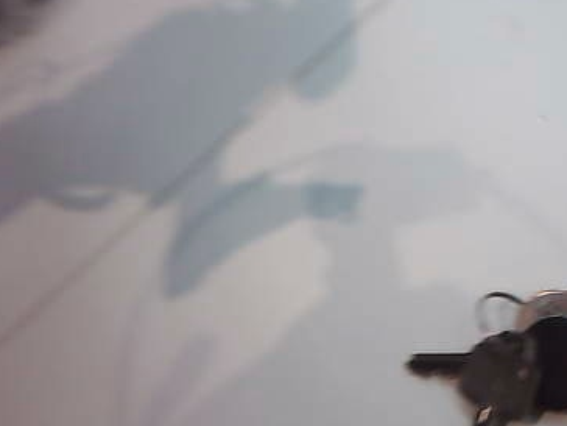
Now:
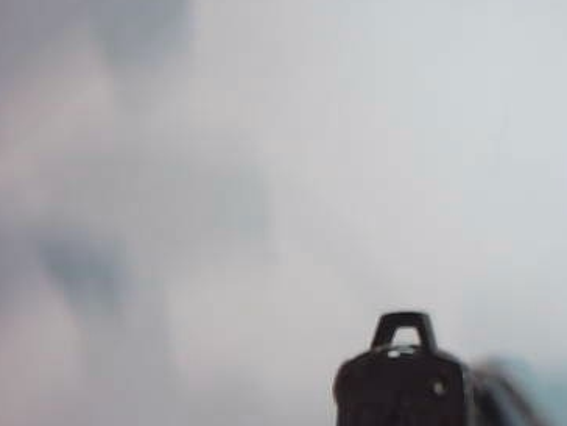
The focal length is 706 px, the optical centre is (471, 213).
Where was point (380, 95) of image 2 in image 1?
[467, 135]
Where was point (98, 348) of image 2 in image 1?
[298, 320]
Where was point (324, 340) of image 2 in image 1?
[440, 298]
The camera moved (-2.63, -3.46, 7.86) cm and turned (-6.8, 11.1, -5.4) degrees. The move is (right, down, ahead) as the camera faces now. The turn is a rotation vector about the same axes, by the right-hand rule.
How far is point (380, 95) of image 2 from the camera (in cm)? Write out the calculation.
In image 1: (467, 135)
Lens distortion: small
Without the rotation = (467, 135) rotated by (6.8, -11.1, 5.4) degrees = (339, 39)
Shift in y = 39 − 95 = -56 px
Pixels from centre = 39 − 213 = -174 px
Depth = (focal length × move down − pixels from centre × move ahead) ÷ shift = (706 × (-3.46) − (-174) × 7.86) ÷ (-56) = (-2442.76 − (-1367.64)) ÷ (-56) = -1075.12 ÷ (-56) = 19.2 cm
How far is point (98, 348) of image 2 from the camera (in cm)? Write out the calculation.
In image 1: (298, 320)
Lens distortion: small
Without the rotation = (298, 320) rotated by (6.8, -11.1, 5.4) degrees = (140, 215)
Shift in y = 215 − 348 = -133 px
Pixels from centre = 215 − 213 = 2 px
Depth = (focal length × move down − pixels from centre × move ahead) ÷ shift = (706 × (-3.46) − 2 × 7.86) ÷ (-133) = (-2442.76 − 15.72) ÷ (-133) = -2458.48 ÷ (-133) = 18.5 cm
